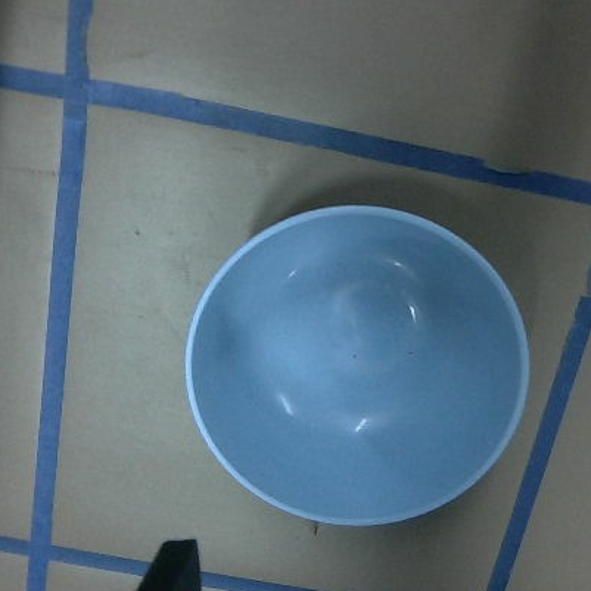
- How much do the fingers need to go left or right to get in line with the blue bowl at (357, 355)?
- left by 10 millimeters
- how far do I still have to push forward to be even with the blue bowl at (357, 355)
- approximately 163 millimeters
